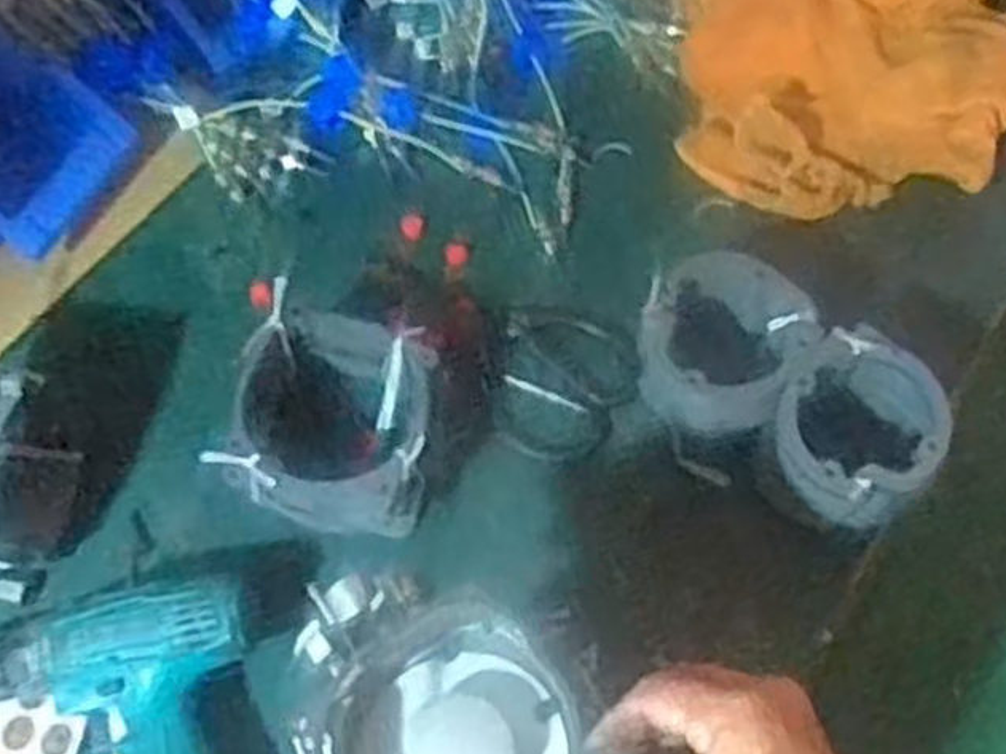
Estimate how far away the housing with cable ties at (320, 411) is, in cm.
77.8
